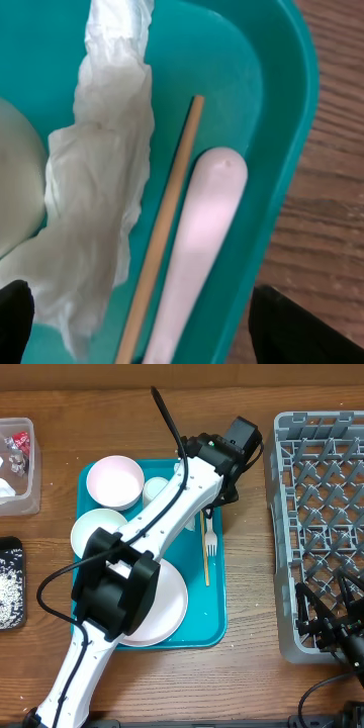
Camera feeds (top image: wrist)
Input: Is the crumpled napkin at (96, 203) farther from the camera than the wooden stick at (167, 216), or is it the other way around?
Output: the wooden stick
Input: Please give distance of the teal tray at (273, 61) from the crumpled napkin at (96, 203). No need to be exact. Say it as you would aloud.
Output: three inches
Input: What depth does the camera see the teal tray at (273, 61) at? No need to be exact. Say it as you would aloud.
Output: five inches
